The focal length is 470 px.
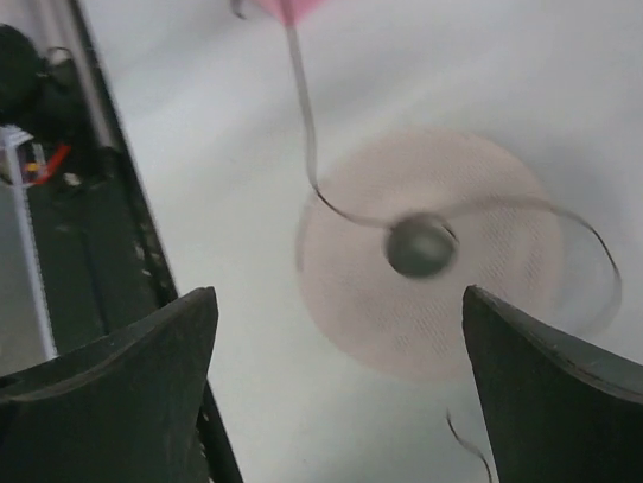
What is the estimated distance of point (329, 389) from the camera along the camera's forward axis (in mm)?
400

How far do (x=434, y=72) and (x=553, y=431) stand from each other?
1.461ft

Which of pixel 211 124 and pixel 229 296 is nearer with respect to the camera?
pixel 229 296

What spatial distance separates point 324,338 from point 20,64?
396 mm

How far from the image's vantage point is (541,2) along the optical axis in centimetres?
46.3

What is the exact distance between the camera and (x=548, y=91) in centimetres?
43.1

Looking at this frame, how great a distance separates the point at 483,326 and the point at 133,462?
0.292 feet

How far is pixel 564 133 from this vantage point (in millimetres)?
414

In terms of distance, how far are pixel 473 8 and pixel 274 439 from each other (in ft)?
1.54

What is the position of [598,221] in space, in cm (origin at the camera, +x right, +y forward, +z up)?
(23.6, 38.3, 1.8)

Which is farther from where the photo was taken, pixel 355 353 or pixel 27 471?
pixel 355 353

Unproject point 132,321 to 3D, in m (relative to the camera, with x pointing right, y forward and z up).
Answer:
(-0.188, 0.469, -0.078)

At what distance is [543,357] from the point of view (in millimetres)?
86

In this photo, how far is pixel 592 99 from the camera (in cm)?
41.8

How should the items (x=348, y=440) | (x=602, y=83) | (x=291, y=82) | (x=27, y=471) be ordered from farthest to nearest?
1. (x=291, y=82)
2. (x=602, y=83)
3. (x=348, y=440)
4. (x=27, y=471)

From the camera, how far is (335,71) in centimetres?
50.3

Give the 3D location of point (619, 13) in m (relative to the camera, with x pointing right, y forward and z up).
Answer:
(0.293, 0.437, 0.223)

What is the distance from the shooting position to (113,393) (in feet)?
0.27

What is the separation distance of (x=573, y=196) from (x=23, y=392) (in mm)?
424

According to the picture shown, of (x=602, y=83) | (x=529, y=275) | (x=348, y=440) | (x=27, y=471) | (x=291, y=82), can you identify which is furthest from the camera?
(x=291, y=82)

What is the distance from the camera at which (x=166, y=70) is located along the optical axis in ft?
1.87

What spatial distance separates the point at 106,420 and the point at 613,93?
48.4 cm

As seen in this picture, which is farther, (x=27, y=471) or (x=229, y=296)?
(x=229, y=296)
